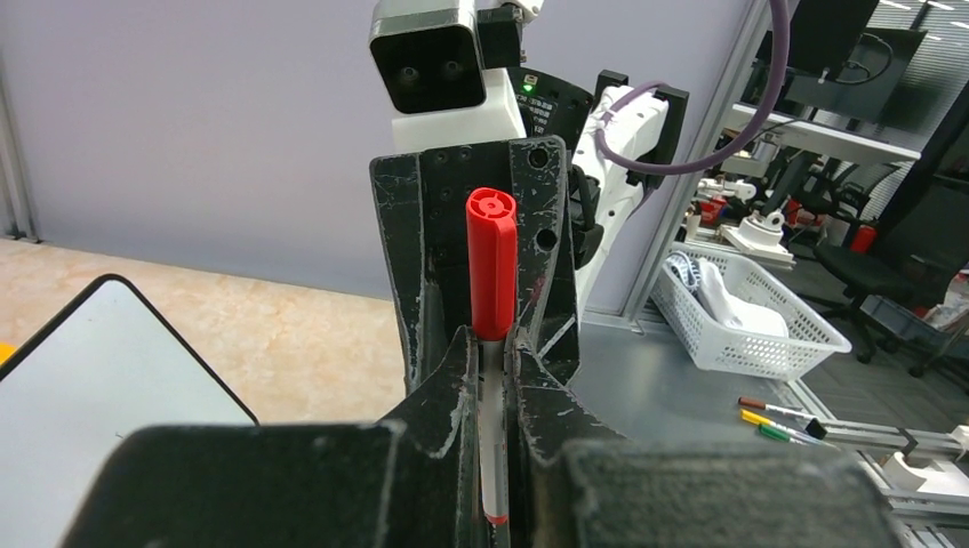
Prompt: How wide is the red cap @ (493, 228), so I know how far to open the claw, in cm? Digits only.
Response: 1.2

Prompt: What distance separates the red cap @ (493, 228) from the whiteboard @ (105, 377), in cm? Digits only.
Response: 37.0

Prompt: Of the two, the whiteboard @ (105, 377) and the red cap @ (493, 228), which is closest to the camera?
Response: red cap

